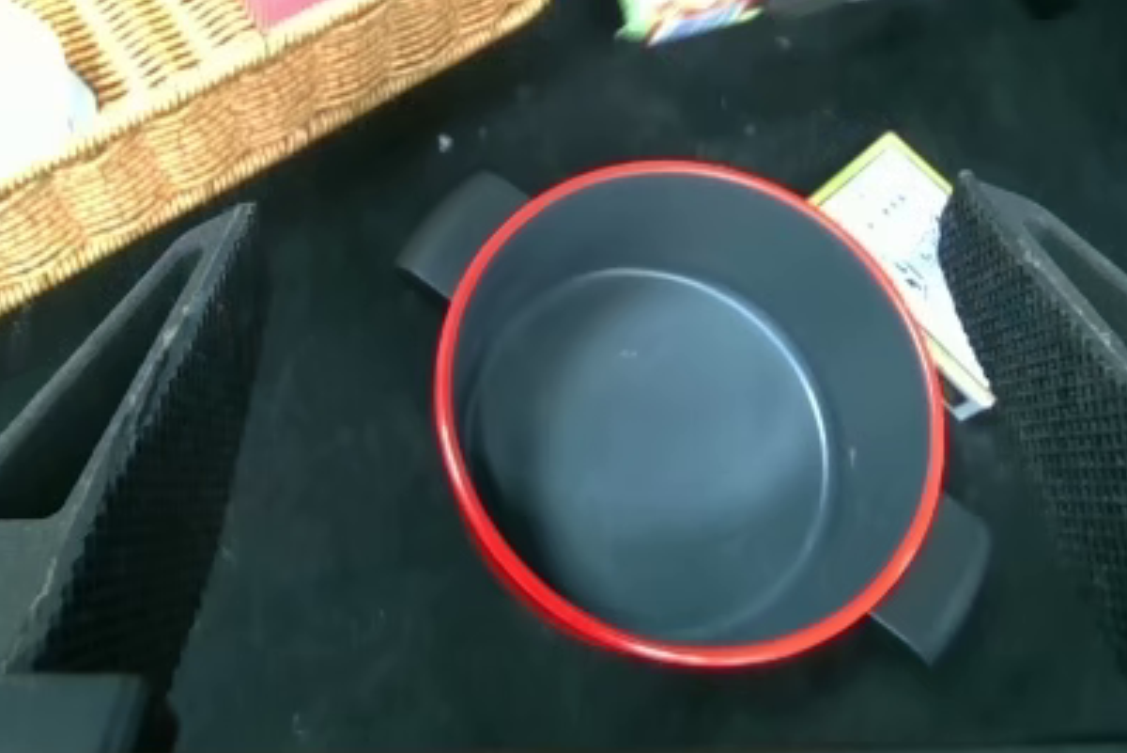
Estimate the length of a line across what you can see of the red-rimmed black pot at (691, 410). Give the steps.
True size: about 14.6 cm
Edge pixels: (673, 162), (717, 665)
Size in pixels = sqrt((717 - 673)^2 + (665 - 162)^2) = 505 px
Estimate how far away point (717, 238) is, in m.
0.313
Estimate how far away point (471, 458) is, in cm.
30.5
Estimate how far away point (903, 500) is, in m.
0.257
